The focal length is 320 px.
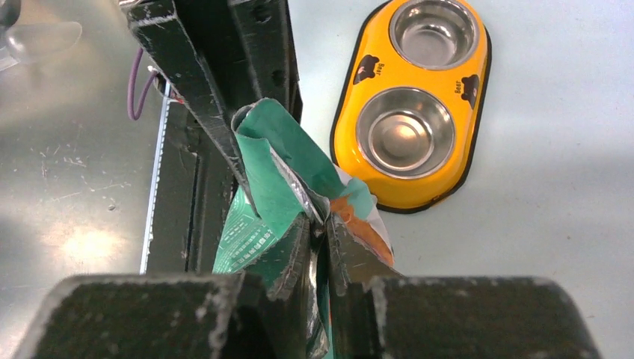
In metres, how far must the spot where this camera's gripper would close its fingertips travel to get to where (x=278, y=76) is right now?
0.074

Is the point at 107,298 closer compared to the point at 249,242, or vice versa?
the point at 107,298

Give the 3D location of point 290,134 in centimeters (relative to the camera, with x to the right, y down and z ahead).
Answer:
(-1.4, -2.2, 15.4)

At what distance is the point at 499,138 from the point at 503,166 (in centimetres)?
4.4

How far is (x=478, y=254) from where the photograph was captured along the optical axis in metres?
0.453

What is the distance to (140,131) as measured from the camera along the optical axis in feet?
1.705

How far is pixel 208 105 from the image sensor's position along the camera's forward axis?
0.534 feet

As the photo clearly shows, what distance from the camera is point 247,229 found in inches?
8.80

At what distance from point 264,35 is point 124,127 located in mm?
478

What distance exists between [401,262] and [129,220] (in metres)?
0.410

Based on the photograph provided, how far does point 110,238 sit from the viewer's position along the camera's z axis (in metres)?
0.480

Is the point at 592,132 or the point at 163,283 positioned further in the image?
the point at 592,132

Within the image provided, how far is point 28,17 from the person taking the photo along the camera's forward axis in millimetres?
577

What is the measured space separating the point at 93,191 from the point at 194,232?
0.589 feet

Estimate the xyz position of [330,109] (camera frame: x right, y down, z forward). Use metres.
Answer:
(0.018, -0.114, 0.515)

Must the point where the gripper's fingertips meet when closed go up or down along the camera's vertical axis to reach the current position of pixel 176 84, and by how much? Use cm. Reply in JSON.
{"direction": "up", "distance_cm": 6.3}

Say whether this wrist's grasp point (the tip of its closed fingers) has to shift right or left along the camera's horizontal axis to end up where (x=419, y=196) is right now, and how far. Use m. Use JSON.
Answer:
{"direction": "right", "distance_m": 0.142}

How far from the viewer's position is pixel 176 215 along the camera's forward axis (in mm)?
483

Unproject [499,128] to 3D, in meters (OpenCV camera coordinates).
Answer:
(0.278, -0.081, 0.495)

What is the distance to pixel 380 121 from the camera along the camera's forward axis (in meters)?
0.482

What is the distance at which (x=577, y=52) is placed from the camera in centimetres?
51.8

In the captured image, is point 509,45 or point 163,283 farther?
point 509,45

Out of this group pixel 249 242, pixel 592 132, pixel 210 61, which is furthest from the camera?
pixel 592 132

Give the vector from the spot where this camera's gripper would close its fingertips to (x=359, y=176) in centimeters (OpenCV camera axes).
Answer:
(5.8, -2.3, 31.8)

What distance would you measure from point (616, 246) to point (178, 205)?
633mm

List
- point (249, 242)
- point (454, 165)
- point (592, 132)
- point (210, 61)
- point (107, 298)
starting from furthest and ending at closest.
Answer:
point (592, 132)
point (454, 165)
point (249, 242)
point (210, 61)
point (107, 298)

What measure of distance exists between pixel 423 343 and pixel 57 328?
0.036 m
